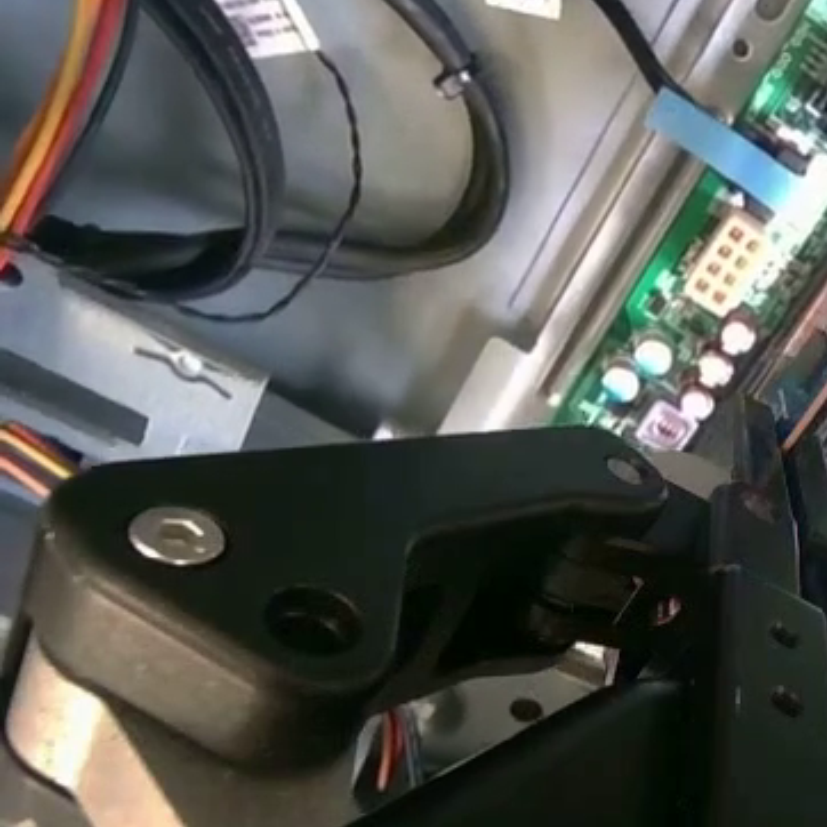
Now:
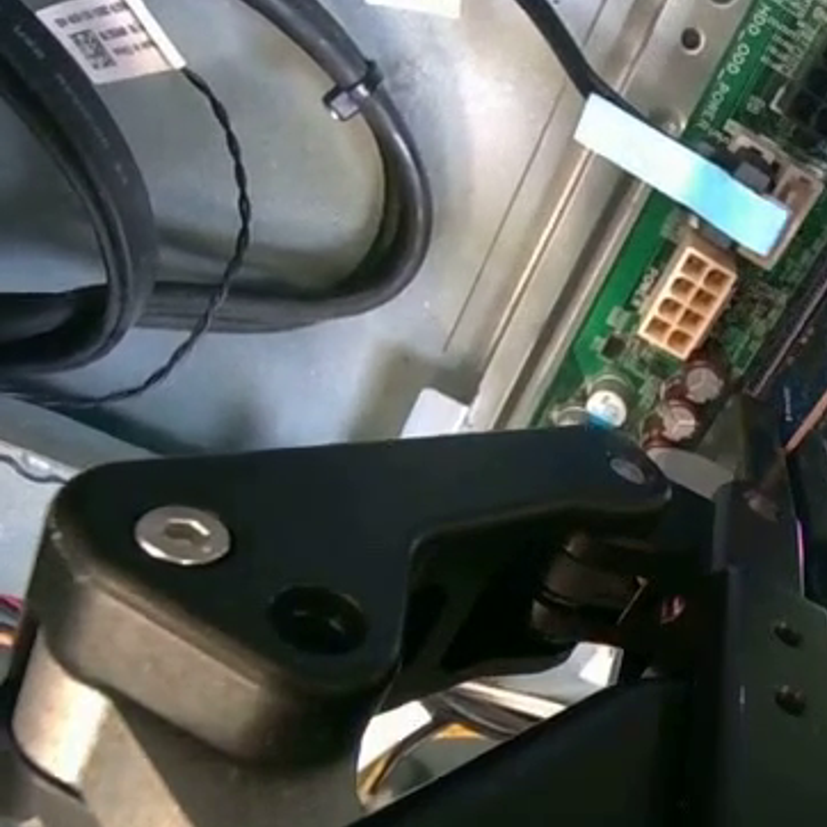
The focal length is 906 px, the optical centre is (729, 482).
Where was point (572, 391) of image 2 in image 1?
[621, 344]
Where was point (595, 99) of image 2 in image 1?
[664, 92]
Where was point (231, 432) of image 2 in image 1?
[325, 367]
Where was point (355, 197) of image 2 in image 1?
[446, 167]
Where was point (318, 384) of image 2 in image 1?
[398, 329]
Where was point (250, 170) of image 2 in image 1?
[363, 136]
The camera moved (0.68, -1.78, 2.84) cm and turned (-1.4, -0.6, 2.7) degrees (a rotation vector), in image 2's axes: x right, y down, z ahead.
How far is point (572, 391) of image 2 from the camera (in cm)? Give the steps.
In image 1: (621, 344)
Lens distortion: small
Without the rotation = (621, 344) rotated by (1.4, 0.6, -2.7) degrees = (623, 326)
Shift in y = 326 - 391 = -65 px
Pixels from centre = 326 - 482 = -156 px
Depth = (focal length · move down - pixels from centre · move ahead) / shift = (906 · (-1.78) - (-156) · 2.84) / (-65) = (-1612.68 - (-443.04)) / (-65) = -1169.64 / (-65) = 18.0 cm
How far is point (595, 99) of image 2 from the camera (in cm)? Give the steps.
In image 1: (664, 92)
Lens distortion: small
Without the rotation = (664, 92) rotated by (1.4, 0.6, -2.7) degrees = (654, 69)
Shift in x = 654 - 595 = 59 px
Pixels from centre = 654 - 729 = -75 px
Depth = (focal length · move right - pixels from centre · move ahead) / shift = (906 · 0.68 - (-75) · 2.84) / 59 = (616.08 - (-213)) / 59 = 829.08 / 59 = 14.1 cm
